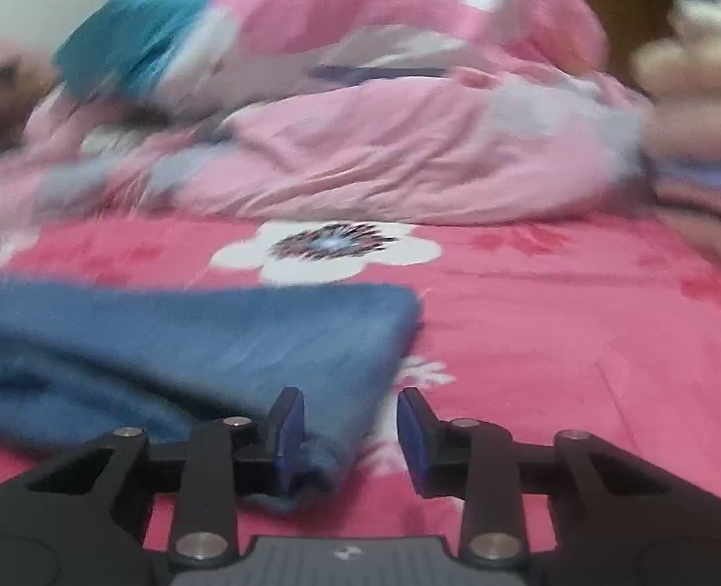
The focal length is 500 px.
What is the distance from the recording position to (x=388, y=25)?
69.7 centimetres

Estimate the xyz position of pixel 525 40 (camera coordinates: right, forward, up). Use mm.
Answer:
(281, 739, 425)

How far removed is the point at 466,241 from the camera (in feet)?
1.696

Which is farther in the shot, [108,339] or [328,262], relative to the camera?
[328,262]

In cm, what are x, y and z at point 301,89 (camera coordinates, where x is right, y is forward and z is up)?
(-9.8, 78.7, 34.1)

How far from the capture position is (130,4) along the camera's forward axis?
2.548 feet

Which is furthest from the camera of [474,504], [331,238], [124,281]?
[331,238]

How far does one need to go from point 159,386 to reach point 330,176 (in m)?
0.480

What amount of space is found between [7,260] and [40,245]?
7.0 centimetres

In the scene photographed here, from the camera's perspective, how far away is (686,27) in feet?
1.160

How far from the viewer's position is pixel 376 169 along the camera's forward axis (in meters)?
0.624

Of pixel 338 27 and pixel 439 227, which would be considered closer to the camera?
pixel 439 227

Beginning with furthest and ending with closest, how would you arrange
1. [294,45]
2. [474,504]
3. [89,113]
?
[89,113], [294,45], [474,504]

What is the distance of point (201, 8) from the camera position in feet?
2.721

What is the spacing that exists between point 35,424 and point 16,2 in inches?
77.69

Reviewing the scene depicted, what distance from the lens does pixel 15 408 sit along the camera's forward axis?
0.199 m

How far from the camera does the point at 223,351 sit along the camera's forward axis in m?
0.274

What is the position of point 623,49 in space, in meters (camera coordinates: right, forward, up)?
(1.340, 2.067, 1.221)

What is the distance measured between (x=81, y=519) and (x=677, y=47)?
571 millimetres

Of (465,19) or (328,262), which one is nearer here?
(328,262)

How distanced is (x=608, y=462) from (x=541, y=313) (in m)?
0.265

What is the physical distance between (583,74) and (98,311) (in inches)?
33.55

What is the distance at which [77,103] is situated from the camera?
943 mm
